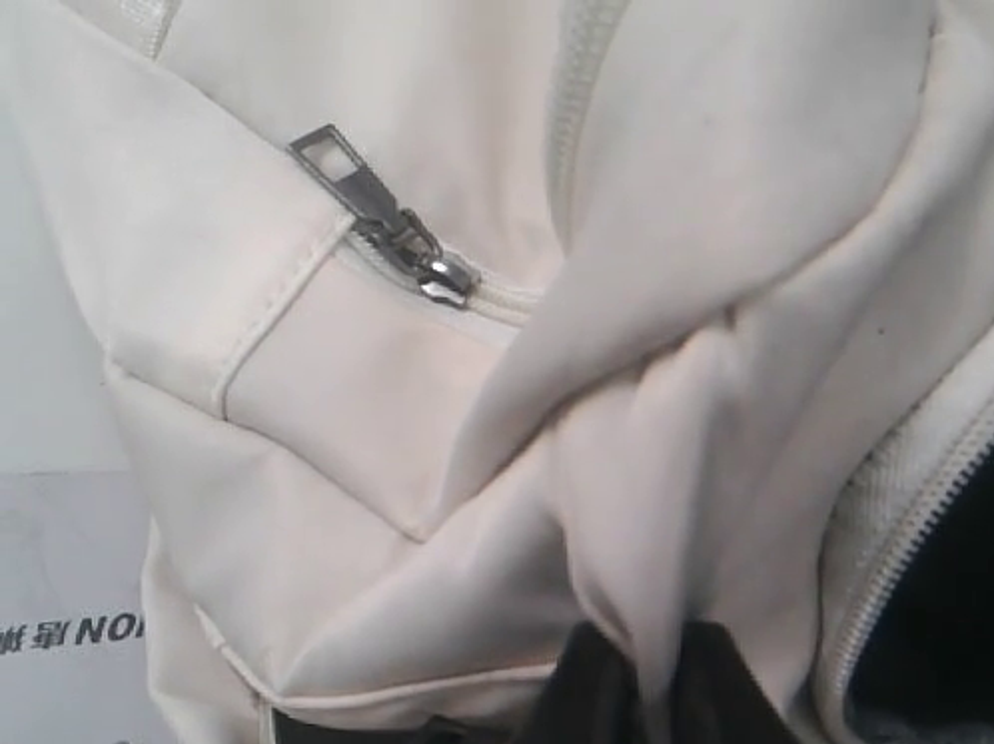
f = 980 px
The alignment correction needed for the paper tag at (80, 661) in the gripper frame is 12 centimetres to the left and 5 centimetres down.
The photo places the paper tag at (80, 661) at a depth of 21 centimetres.
